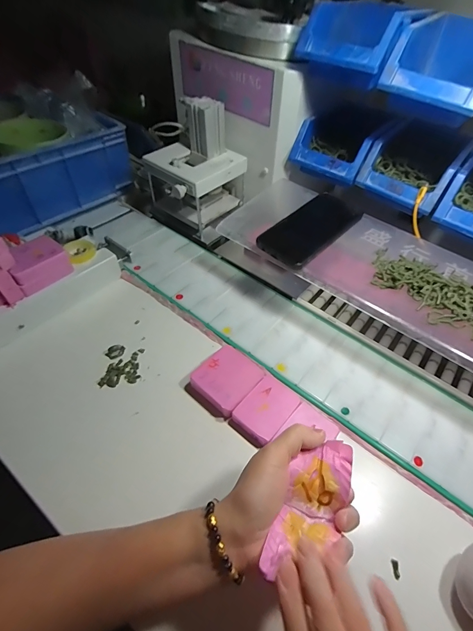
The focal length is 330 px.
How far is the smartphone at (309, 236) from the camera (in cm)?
46.6
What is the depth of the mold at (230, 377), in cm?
40.4
